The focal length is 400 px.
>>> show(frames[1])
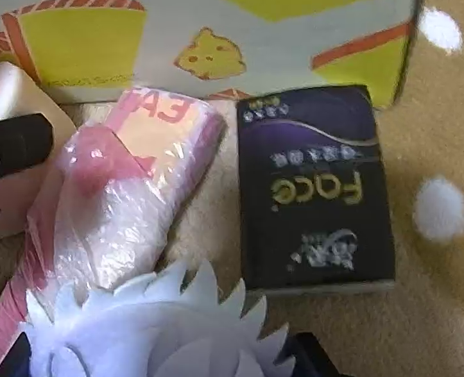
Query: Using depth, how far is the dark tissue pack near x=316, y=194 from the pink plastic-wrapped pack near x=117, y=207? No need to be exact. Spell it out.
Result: Sixty-one millimetres.
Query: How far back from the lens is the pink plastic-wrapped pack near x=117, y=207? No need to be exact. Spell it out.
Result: One hundred twenty-one millimetres.
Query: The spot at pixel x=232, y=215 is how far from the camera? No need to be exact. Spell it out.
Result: One hundred thirty-five millimetres.
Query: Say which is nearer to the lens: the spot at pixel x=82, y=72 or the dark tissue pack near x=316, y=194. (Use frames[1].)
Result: The dark tissue pack near x=316, y=194.
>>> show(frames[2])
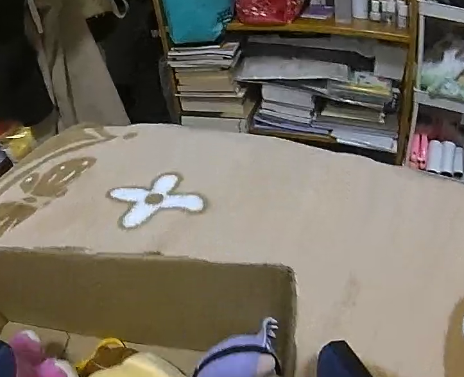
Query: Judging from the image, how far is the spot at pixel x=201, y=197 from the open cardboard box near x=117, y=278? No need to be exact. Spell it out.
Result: Two hundred twelve millimetres.
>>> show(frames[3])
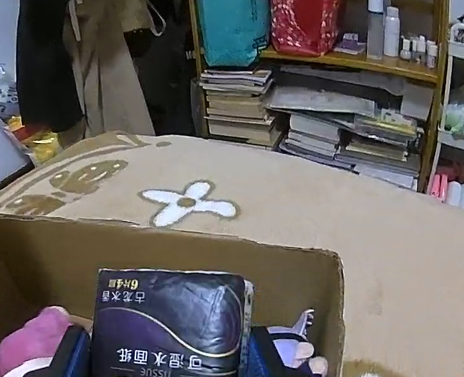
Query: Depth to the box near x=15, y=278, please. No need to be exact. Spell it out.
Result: Two hundred seventy-two millimetres.
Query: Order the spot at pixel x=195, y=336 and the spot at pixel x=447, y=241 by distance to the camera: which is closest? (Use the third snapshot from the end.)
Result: The spot at pixel x=195, y=336.
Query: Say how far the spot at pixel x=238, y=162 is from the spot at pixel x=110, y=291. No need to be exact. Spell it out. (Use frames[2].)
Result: Two hundred seventy-six millimetres.
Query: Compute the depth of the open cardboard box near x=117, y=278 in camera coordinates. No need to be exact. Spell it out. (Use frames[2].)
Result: Two hundred seventeen millimetres.
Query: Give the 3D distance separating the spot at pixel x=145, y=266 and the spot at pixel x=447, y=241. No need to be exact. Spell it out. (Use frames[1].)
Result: One hundred millimetres.
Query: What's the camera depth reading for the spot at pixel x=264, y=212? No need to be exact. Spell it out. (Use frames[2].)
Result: Three hundred ninety-eight millimetres.
